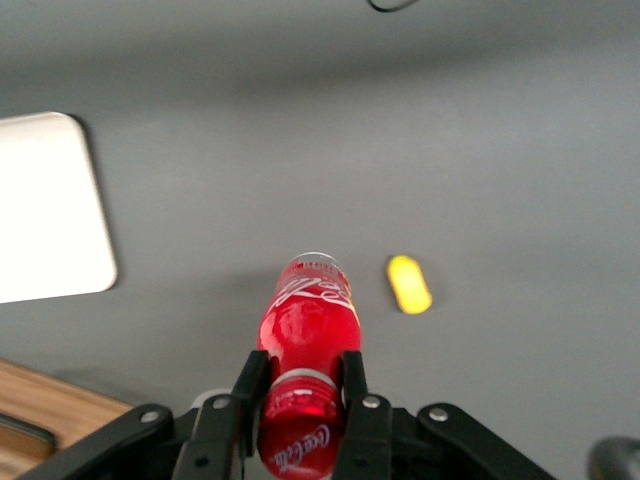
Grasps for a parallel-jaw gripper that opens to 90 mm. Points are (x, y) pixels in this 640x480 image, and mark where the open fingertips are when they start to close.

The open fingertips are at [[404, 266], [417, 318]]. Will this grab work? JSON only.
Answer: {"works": false, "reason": "finger_hits_object"}

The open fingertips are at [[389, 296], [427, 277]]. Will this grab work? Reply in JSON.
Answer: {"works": true}

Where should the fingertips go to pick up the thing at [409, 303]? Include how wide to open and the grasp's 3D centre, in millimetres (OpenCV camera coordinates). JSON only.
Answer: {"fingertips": [[386, 289], [427, 275]], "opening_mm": 61, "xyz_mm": [117, 60, 547]}

